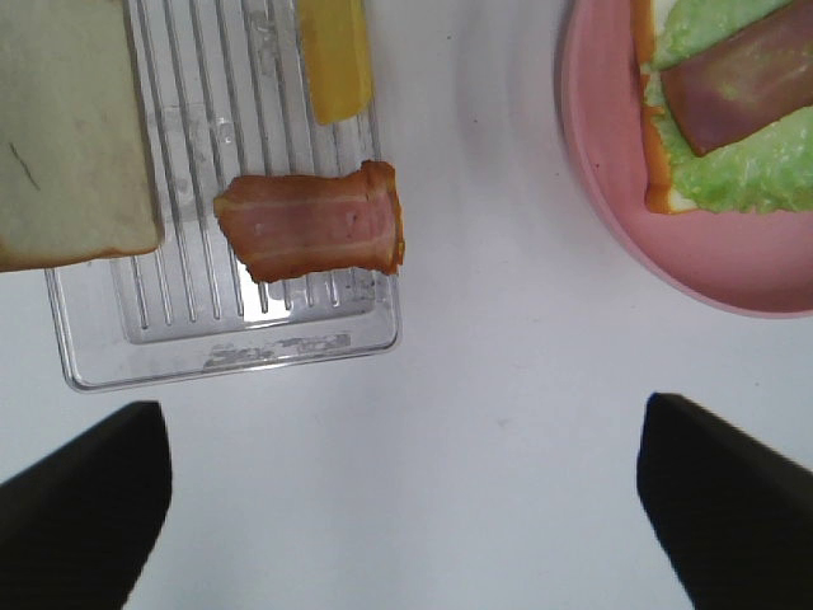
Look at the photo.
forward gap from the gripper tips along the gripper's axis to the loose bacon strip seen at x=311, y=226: 18 centimeters
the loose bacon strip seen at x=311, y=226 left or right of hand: left
